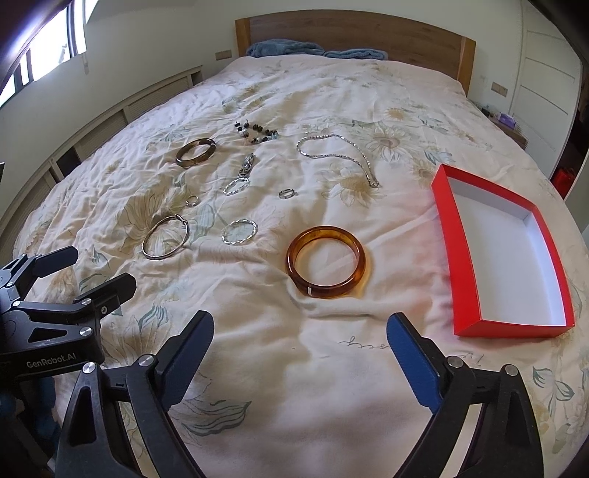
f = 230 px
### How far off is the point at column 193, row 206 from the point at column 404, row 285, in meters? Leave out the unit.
0.267

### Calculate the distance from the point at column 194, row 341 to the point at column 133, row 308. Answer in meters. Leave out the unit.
0.151

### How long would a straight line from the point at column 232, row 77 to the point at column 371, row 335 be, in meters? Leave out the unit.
1.339

